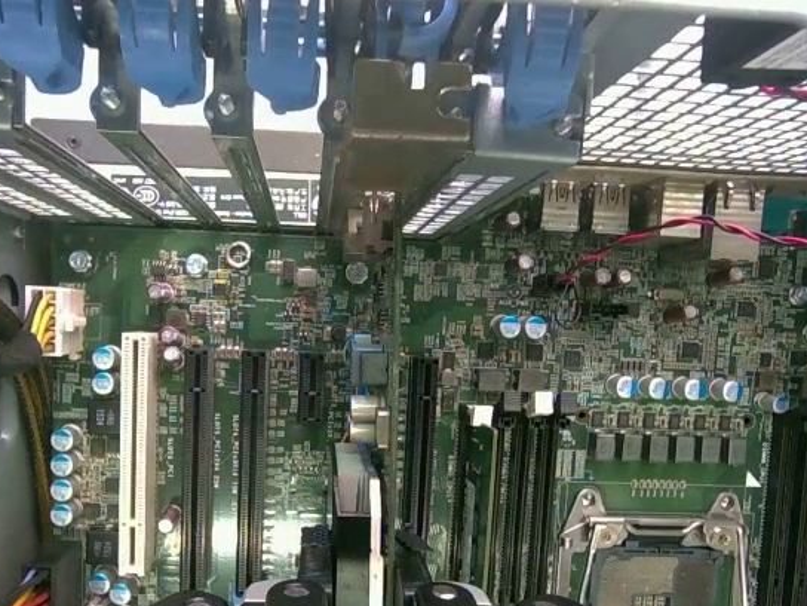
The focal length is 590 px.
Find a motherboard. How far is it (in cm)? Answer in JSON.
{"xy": [568, 434], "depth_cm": 22.2}
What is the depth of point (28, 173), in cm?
13.7
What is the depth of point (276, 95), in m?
0.097
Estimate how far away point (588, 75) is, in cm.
10.6
